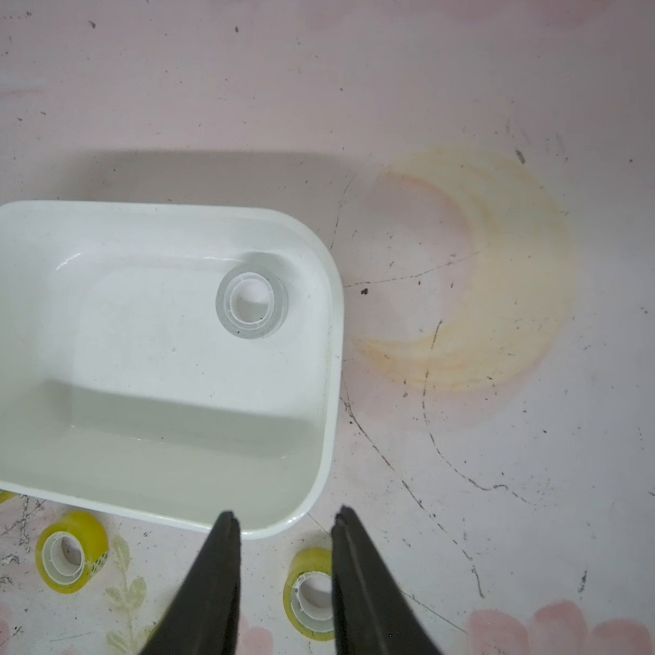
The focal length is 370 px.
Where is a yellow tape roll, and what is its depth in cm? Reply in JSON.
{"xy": [74, 542], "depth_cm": 28.8}
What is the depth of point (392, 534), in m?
0.24
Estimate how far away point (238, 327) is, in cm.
24.2
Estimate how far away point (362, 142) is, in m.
0.25
